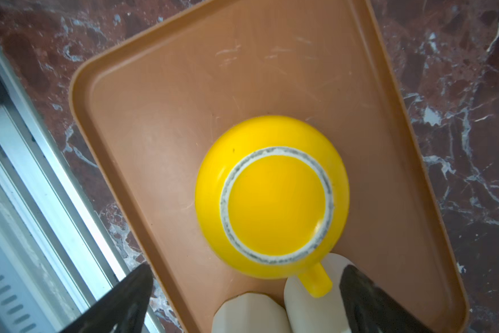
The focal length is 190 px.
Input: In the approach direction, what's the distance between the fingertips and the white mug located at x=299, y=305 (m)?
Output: 0.032 meters
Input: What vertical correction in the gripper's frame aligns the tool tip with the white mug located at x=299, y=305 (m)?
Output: 0.085 meters down
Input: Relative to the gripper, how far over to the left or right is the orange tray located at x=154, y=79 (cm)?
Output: 7.8 centimeters to the left
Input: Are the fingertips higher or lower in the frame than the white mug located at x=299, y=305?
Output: Higher
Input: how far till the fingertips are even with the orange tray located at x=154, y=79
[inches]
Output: 5.0 inches
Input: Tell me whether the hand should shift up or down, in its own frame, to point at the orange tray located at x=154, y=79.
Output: Up
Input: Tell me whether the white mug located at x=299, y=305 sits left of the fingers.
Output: No
